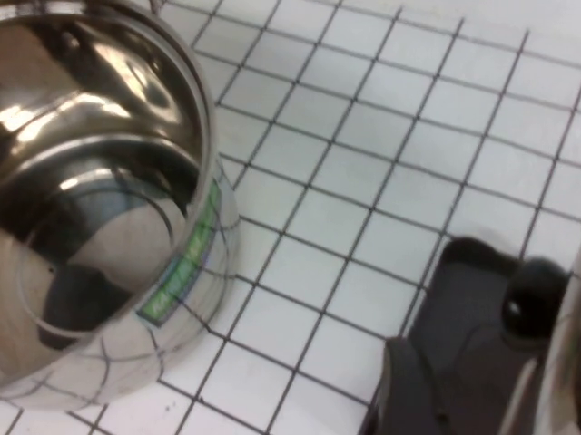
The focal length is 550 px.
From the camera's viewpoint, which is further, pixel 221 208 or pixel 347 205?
pixel 347 205

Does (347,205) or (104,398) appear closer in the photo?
(104,398)

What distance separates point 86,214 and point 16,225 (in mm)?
48

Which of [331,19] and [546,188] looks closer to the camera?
[546,188]

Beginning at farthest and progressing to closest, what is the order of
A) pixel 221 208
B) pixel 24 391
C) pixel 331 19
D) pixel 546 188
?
pixel 331 19, pixel 546 188, pixel 221 208, pixel 24 391

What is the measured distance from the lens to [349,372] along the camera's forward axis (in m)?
0.338

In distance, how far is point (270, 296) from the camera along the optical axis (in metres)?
0.365

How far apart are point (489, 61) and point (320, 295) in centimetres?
23.0

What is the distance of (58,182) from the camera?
397 mm

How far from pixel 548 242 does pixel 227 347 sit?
21.9 centimetres

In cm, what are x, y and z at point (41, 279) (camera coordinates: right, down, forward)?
(-17.0, 3.4, 38.1)

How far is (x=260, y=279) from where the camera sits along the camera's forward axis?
1.217 ft

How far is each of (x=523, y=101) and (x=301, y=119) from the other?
16.4cm

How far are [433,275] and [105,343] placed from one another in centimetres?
20.3

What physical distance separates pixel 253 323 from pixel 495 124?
0.226 metres

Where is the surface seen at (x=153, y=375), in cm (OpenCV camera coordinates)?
(-8.1, 8.8, 33.3)

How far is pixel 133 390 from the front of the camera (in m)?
0.332

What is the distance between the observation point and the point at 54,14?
321mm

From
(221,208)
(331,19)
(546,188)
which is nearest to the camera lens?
(221,208)

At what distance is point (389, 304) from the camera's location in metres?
0.353

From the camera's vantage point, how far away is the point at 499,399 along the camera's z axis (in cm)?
32.2

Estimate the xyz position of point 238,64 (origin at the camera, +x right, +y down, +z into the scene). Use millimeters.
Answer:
(-42, -137, 459)

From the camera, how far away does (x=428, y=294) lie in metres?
0.349
